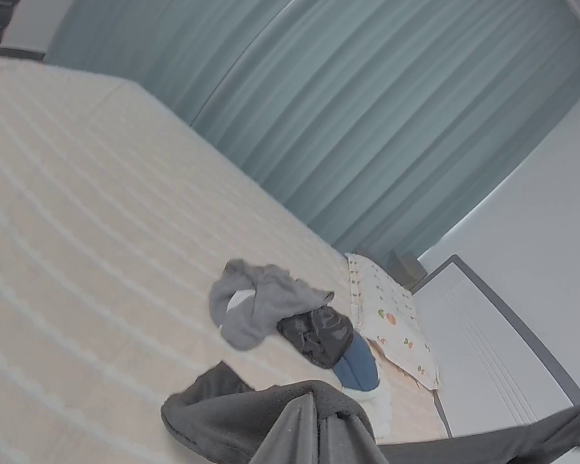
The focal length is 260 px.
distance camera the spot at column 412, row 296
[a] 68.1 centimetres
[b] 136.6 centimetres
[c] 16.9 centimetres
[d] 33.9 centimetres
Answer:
b
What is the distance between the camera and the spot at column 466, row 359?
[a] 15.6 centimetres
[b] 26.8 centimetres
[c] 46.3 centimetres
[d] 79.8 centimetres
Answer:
d
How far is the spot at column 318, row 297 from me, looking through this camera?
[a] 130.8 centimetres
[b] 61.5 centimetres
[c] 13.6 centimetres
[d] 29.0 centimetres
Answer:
b
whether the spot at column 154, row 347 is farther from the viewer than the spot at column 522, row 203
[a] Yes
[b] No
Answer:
b
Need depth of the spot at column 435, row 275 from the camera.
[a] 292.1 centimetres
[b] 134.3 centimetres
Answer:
b
